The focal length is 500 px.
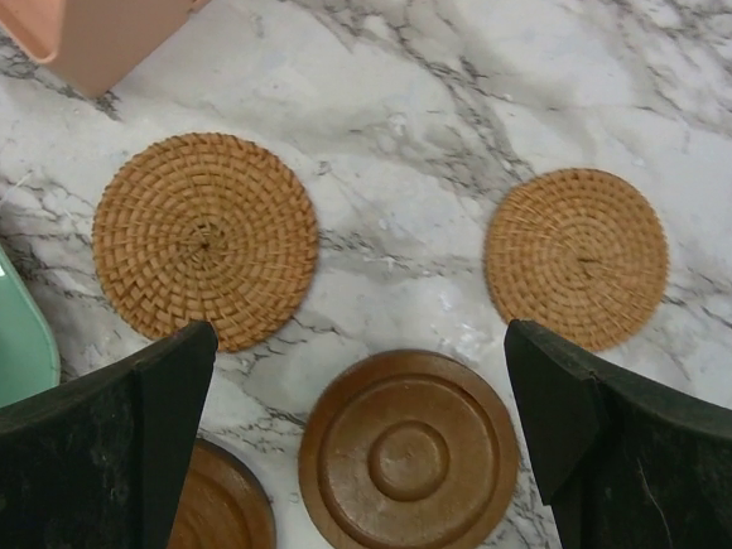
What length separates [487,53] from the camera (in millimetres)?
255

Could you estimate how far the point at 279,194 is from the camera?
9.64 inches

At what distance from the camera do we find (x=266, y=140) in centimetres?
24.9

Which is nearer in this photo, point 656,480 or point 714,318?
point 656,480

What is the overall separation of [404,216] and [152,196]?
0.124 meters

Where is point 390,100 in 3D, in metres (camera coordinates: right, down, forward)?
(0.013, -0.089, 0.252)

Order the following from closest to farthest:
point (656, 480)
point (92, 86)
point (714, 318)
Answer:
point (656, 480)
point (92, 86)
point (714, 318)

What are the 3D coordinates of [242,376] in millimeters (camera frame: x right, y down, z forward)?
(-61, 51, 249)

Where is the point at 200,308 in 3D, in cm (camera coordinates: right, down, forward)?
(-8.0, 1.6, 24.4)

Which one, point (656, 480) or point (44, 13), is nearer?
point (656, 480)

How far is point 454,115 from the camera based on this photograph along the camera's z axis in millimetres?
254

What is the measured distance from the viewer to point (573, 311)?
0.830 feet

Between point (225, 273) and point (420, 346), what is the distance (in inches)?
4.09

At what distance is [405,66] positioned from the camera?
253 mm

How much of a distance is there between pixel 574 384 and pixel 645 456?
0.026m

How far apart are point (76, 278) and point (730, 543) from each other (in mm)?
264

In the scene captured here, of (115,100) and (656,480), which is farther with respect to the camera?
(115,100)

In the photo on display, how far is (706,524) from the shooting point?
62 millimetres

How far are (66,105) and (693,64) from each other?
1.074 feet

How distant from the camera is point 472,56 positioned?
25.4 centimetres

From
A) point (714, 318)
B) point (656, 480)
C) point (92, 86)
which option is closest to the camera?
point (656, 480)

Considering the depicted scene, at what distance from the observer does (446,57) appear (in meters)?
0.254

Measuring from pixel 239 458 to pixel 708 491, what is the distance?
0.741 feet
